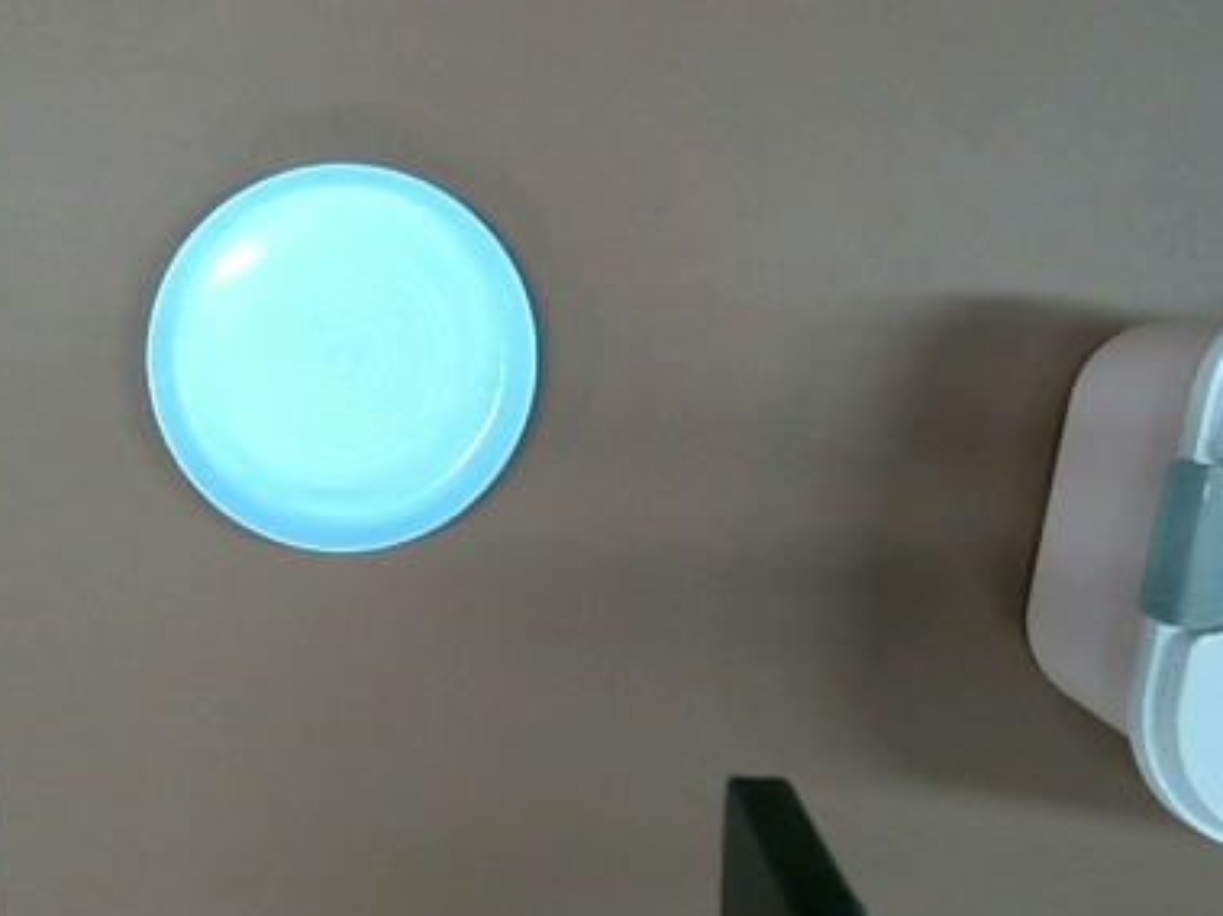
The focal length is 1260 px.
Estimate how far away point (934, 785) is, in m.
0.647
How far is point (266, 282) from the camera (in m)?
0.608
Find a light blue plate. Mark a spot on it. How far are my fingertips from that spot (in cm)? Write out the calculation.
Where the fingertips would meet: pixel (354, 847), depth ≈ 16.4 cm
Light blue plate: pixel (340, 320), depth ≈ 61.1 cm
Forward = object depth − fingertip depth = 61.1 − 16.4 = 44.7 cm
Right of the fingertips ≈ -3.5 cm
Down from the fingertips ≈ -8.8 cm
Distance = √(forward² + right² + down²) = √(44.7² + (-3.5)² + (-8.8)²) = 45.7 cm
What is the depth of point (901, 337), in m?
0.632
